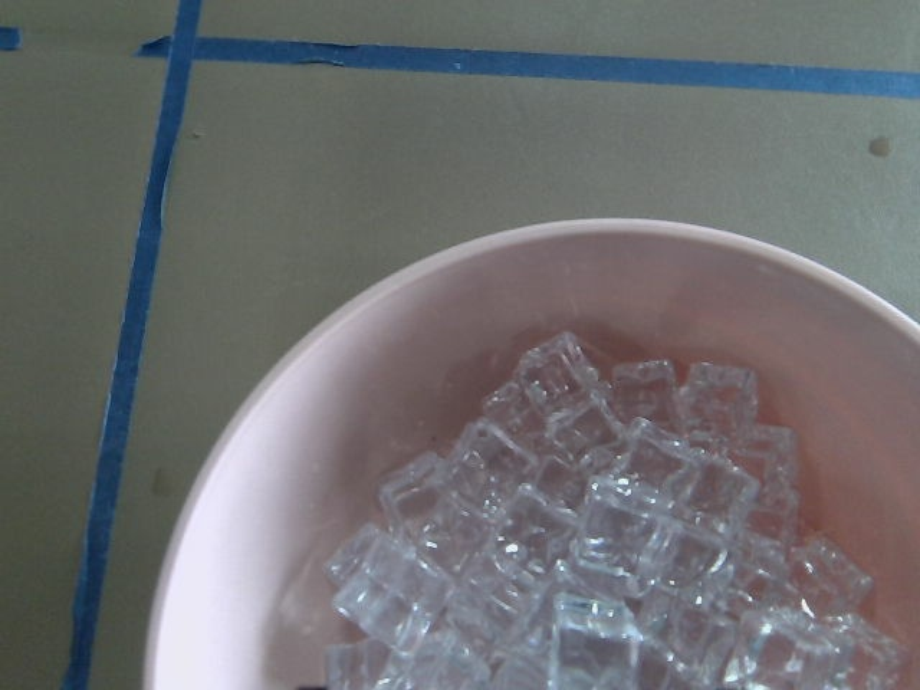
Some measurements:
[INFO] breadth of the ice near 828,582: 2.3 centimetres
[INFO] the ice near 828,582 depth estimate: 19.3 centimetres
